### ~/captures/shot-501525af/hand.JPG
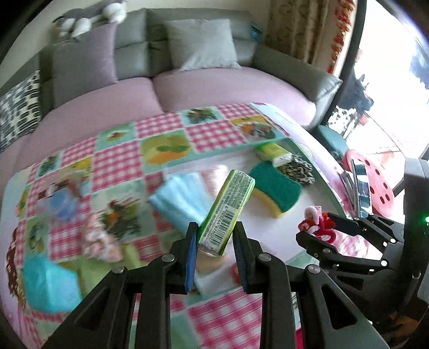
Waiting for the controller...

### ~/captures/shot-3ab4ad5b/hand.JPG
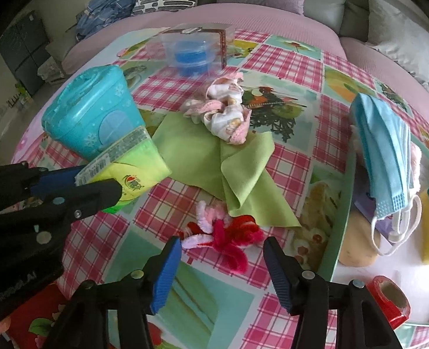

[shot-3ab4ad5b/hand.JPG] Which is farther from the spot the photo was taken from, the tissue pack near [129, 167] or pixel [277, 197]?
Pixel [277, 197].
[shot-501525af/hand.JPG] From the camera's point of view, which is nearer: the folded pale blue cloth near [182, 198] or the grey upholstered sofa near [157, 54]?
The folded pale blue cloth.
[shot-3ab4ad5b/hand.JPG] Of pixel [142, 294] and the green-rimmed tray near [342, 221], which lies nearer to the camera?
Pixel [142, 294].
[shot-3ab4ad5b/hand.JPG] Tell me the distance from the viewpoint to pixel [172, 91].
21.8cm.
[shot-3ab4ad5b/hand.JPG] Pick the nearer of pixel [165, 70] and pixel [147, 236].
Pixel [147, 236].
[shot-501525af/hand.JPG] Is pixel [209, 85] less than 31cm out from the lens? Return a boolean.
False
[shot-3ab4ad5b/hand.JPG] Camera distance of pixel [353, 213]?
10.9cm.
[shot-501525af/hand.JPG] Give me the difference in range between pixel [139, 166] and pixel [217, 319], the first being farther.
14.6cm.
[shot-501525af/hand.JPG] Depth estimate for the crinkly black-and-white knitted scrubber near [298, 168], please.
29.4cm.
